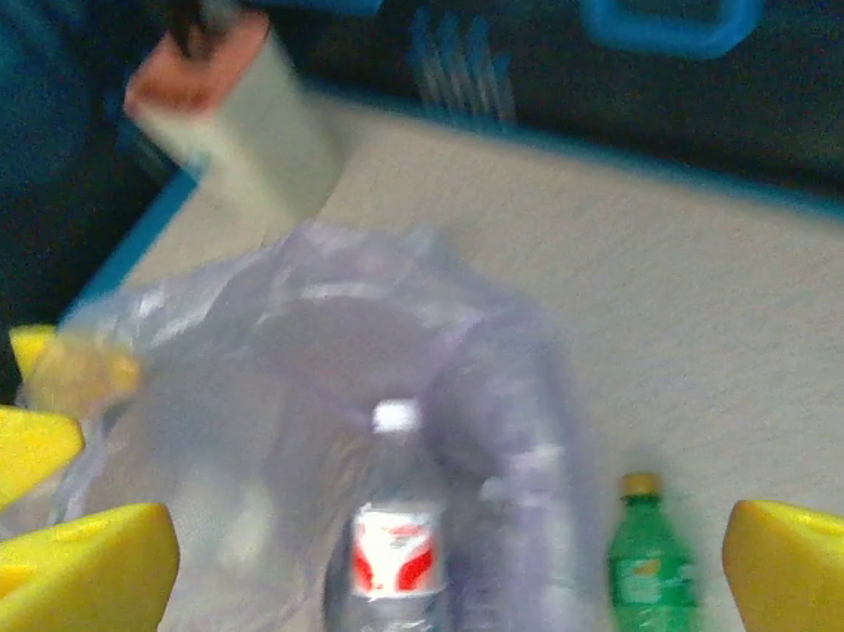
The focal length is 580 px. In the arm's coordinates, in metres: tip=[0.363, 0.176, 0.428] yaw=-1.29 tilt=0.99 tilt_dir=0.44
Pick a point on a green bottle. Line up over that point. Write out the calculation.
Green bottle: at (648, 577)
Going straight down, the gripper lands at: (583, 617)
Offset right in the image ~ 0.050 m
Offset up in the image ~ 0.022 m
Image right, in the arm's axes = (cos(yaw), sin(yaw)) = (cos(-1.29), sin(-1.29)) = (0.277, -0.961)
Image up, in the arm's axes = (-sin(yaw), cos(yaw)) = (0.961, 0.277)
Move = offset right * image right + offset up * image up = 0.050 * (0.277, -0.961) + 0.022 * (0.961, 0.277) = (0.035, -0.042) m
New position = tip + move = (0.363, 0.176) + (0.035, -0.042) = (0.398, 0.134) m
Length of the move = sqrt(0.035**2 + (-0.042)**2) = 0.055 m
Lined up already (within 0.02 m)? 0.055 >= 0.02, so no
